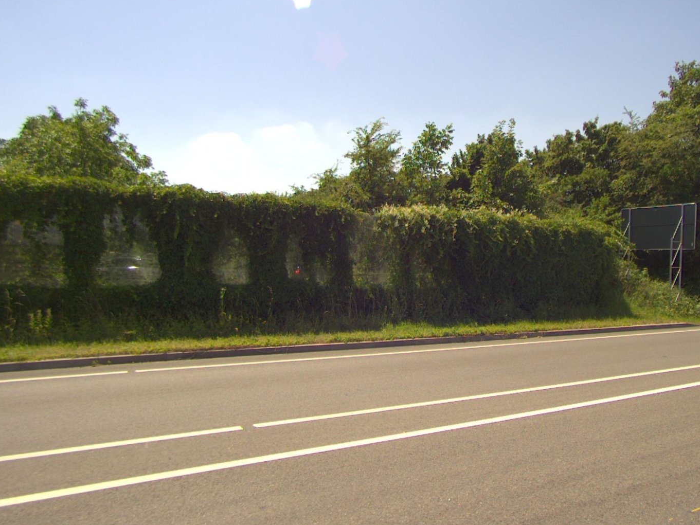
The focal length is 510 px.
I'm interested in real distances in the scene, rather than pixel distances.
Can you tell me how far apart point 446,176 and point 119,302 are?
15761mm

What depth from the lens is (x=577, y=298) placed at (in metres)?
17.2

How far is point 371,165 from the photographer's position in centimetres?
2076

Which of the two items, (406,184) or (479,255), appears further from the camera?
(406,184)

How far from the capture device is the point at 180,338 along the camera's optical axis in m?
9.60

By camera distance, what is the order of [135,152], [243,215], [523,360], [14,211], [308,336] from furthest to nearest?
[135,152]
[243,215]
[14,211]
[308,336]
[523,360]

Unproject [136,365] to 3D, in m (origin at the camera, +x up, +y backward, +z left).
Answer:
(-1.50, -7.90, 3.22)

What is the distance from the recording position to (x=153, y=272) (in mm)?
11920

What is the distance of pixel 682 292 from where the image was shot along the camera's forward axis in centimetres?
2072

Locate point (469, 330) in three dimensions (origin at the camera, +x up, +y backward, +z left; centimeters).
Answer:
(-155, -1174, -283)

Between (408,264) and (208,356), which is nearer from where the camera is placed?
(208,356)

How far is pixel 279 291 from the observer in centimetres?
1259

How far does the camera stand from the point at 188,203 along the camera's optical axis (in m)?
11.7

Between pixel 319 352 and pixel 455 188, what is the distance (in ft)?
54.4

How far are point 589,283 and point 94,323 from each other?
50.5 ft

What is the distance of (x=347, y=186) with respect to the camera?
787 inches

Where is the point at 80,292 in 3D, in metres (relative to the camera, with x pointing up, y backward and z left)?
(-0.61, -11.05, 5.62)

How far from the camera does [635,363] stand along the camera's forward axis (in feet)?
27.5

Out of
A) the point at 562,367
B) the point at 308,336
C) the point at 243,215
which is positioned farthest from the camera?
the point at 243,215

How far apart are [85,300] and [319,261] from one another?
5.39 meters

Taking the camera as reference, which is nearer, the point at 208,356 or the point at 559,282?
the point at 208,356

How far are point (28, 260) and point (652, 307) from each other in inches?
788

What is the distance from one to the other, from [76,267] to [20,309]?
4.13 feet
